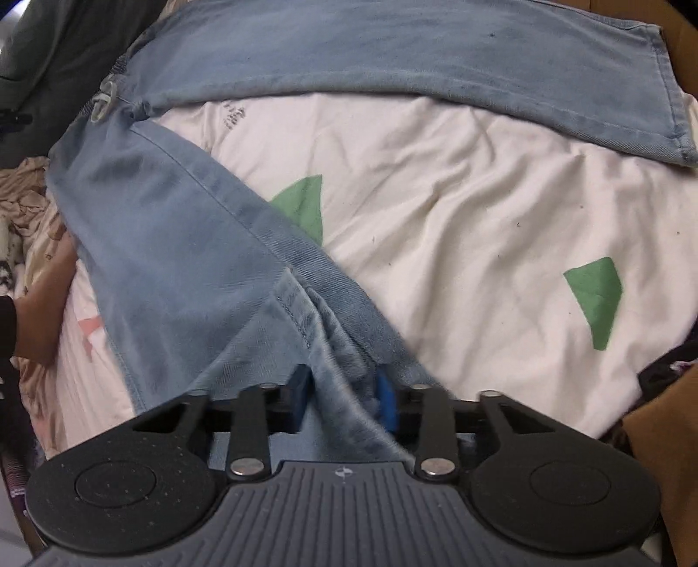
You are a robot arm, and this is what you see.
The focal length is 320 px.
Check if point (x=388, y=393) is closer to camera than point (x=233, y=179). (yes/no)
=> yes
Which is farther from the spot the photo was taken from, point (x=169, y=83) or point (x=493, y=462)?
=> It would be point (x=169, y=83).
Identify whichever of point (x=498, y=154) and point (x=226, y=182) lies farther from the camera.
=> Point (x=226, y=182) is farther.
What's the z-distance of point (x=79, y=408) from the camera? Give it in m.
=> It's 0.286 m away.
